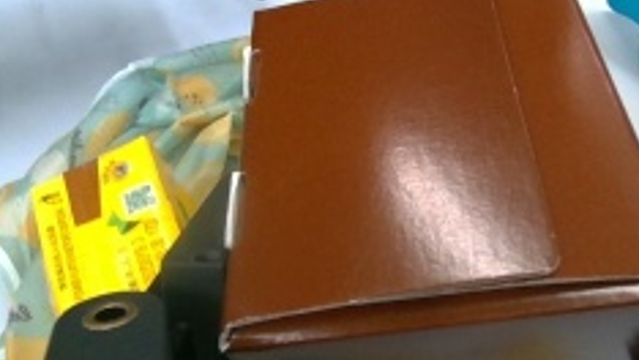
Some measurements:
* **point column 42, row 9 vs the carton at column 438, row 148 depth delta:** 15 inches
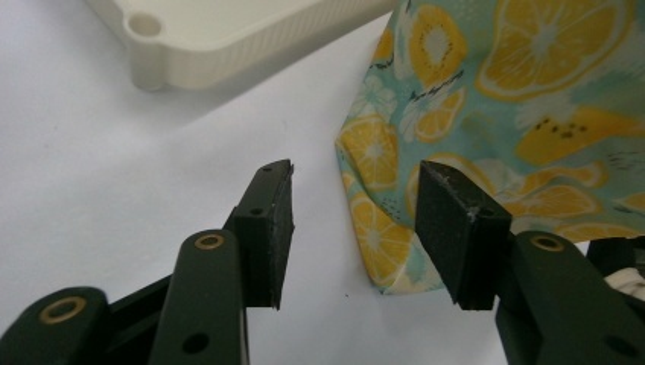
* **point column 461, row 323 vs point column 257, row 175 depth delta:** 4 inches
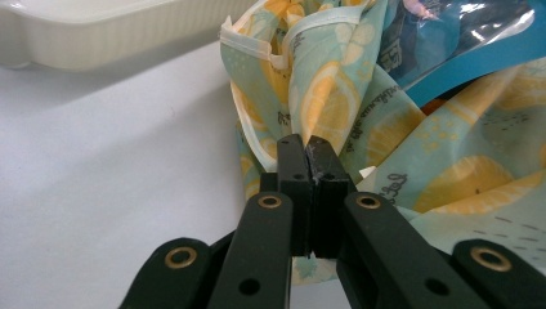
* **point column 148, row 25 vs point column 428, row 59 depth delta:** 2 inches
